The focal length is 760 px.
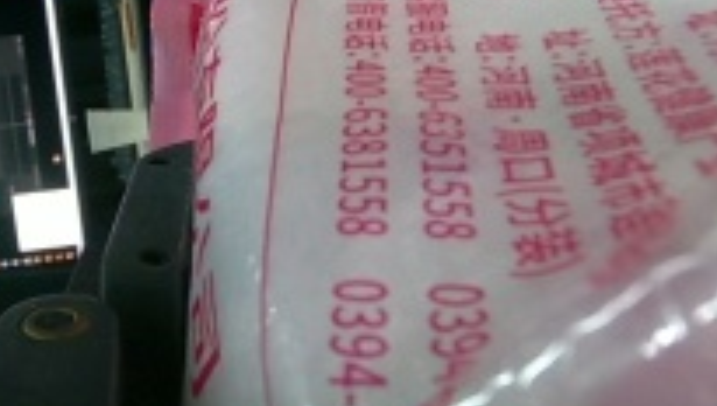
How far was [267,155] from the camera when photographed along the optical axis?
0.090 metres

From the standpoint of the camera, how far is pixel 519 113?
0.308ft

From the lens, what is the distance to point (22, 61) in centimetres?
201.8

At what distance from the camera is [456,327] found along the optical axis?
7.3cm

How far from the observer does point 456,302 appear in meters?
0.075

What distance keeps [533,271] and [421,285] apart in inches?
0.42

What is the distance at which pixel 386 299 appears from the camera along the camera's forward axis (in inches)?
2.99

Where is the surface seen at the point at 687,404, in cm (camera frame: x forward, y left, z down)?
(6.6, -2.6, 1.6)

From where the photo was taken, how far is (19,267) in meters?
2.079

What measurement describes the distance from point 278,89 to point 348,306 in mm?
34

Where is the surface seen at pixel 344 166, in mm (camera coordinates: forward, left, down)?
(88, 2, -4)

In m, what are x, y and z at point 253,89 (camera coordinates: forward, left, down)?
(0.098, 0.014, -0.015)

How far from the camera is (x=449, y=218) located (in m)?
0.082

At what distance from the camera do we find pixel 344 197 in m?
0.085
